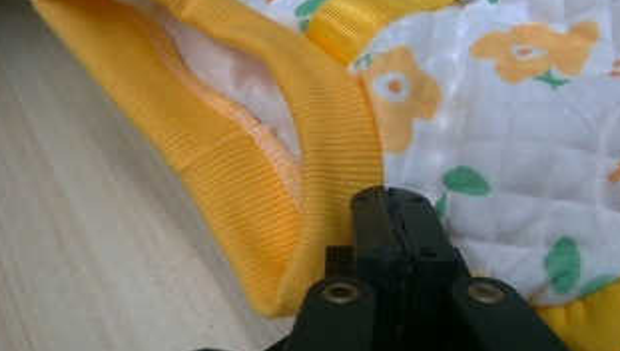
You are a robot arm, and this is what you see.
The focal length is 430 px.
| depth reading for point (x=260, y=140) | 4 in. |
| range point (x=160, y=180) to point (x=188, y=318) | 2 in. |
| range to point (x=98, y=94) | 7 in. |
